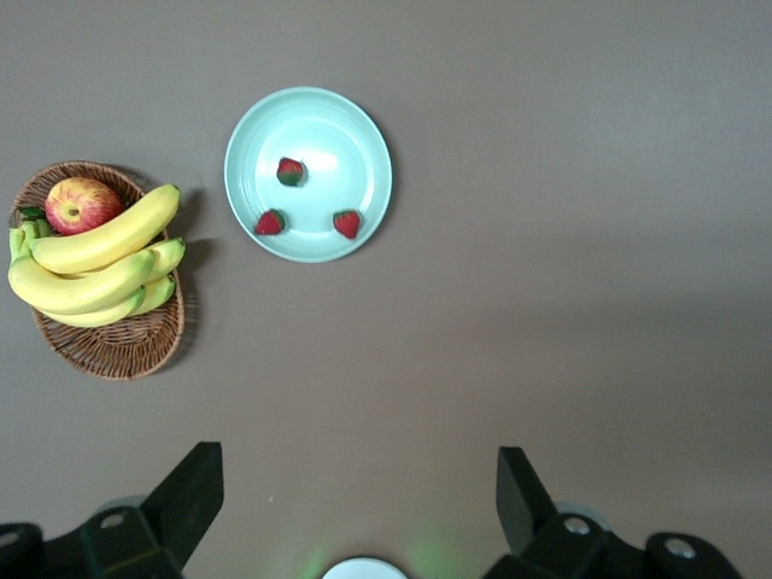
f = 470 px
At what distance from the camera does the small red strawberry at (x=346, y=220) appear in cm? No need to be exact. -> 55
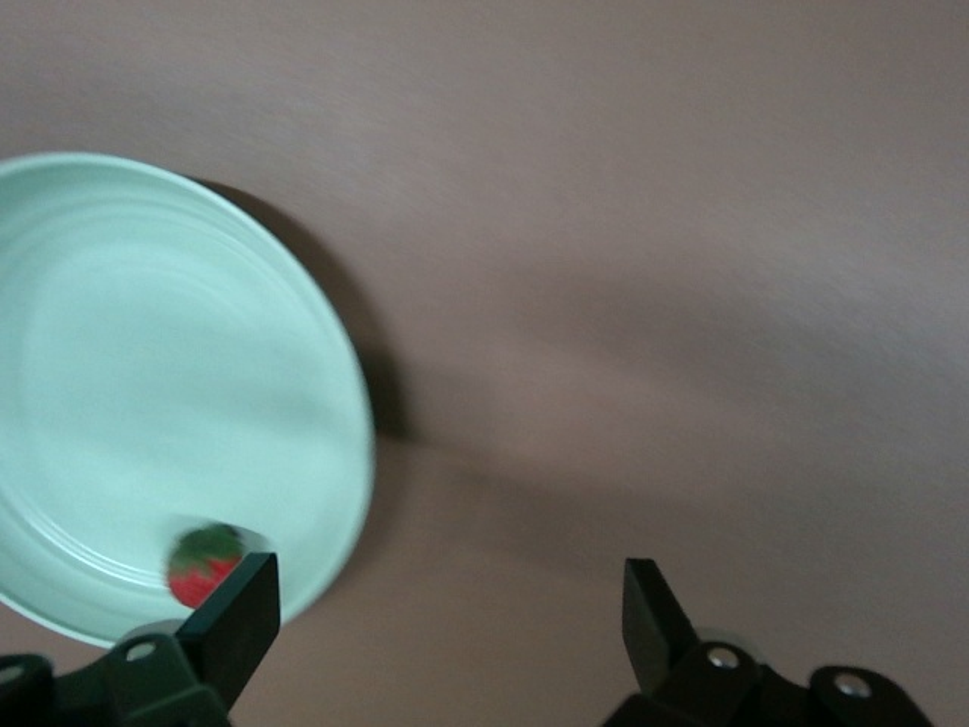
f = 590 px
At what distance from the camera does the small red strawberry at (x=206, y=553) appear in cm? No need to be exact. -> 24
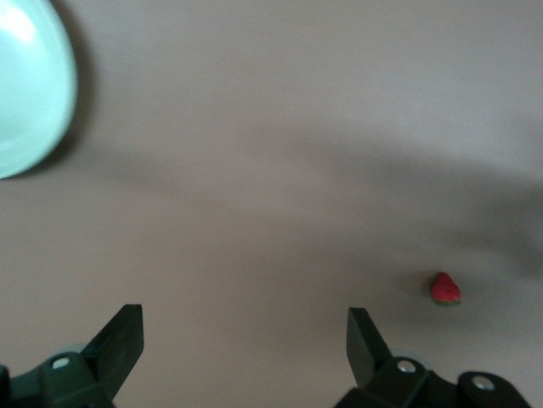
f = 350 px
At what distance from the camera does the mint-green plate at (x=26, y=64) appear in cm? No need to be exact. -> 30
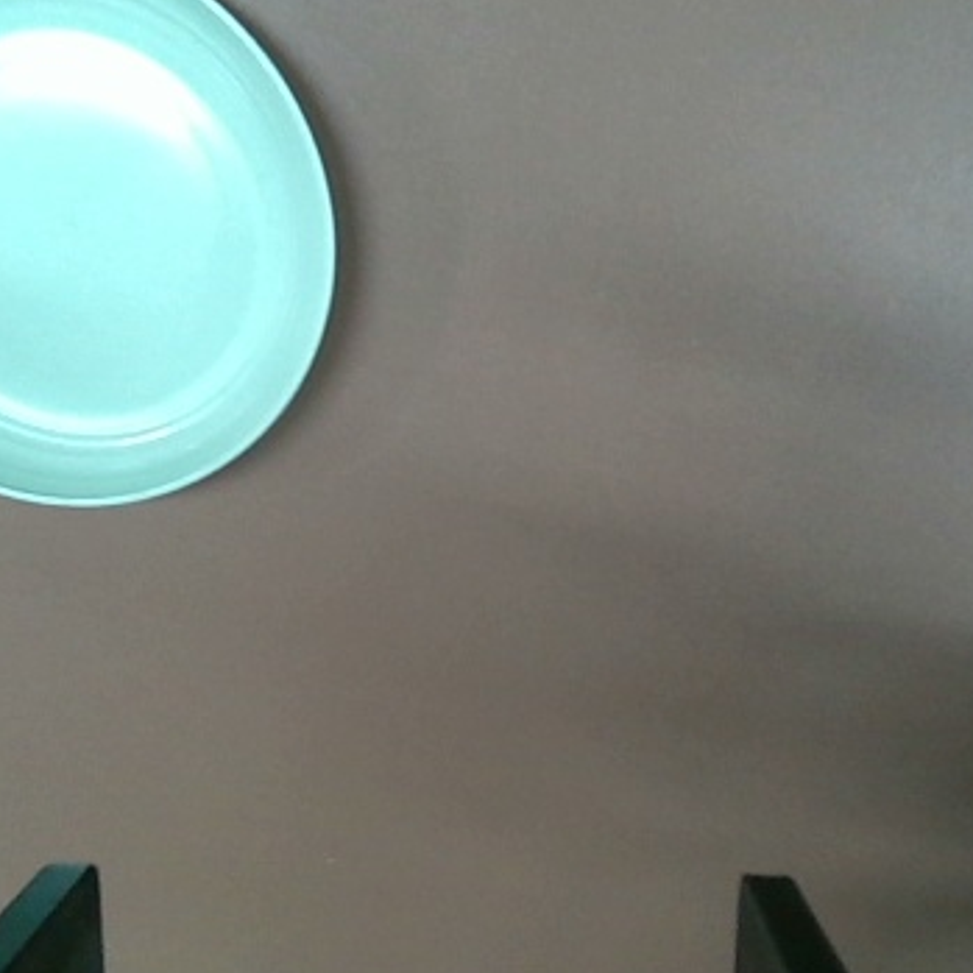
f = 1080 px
At what distance from the camera does the mint-green plate at (x=43, y=196) appear in cm? No need to be exact. -> 39
